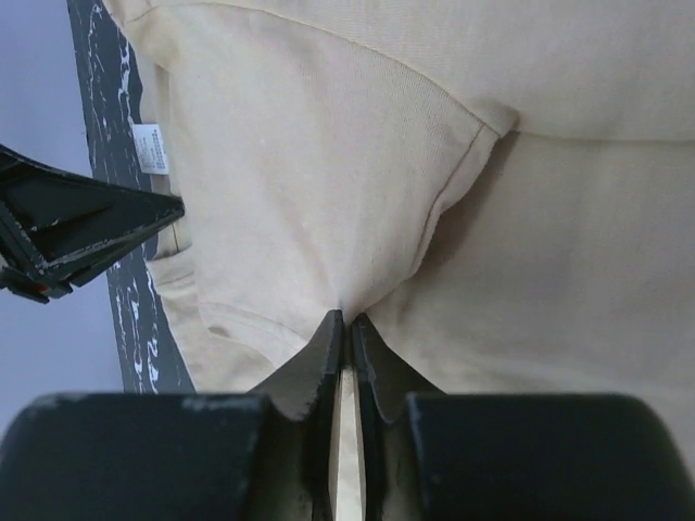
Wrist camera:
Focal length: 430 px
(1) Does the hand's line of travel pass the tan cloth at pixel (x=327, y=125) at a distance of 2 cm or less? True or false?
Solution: false
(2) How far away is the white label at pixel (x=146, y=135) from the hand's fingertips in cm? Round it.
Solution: The gap between the jaw tips and the white label at pixel (x=146, y=135) is about 22 cm.
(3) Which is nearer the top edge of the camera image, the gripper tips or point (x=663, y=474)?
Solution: The gripper tips are nearer the top of the camera image than point (x=663, y=474).
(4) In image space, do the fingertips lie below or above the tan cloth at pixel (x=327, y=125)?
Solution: In the photo, the fingertips are below the tan cloth at pixel (x=327, y=125).
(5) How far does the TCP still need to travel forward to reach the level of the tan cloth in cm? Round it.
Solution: Looking down the gripper's axis, the fingertips are behind the tan cloth by 6 cm.
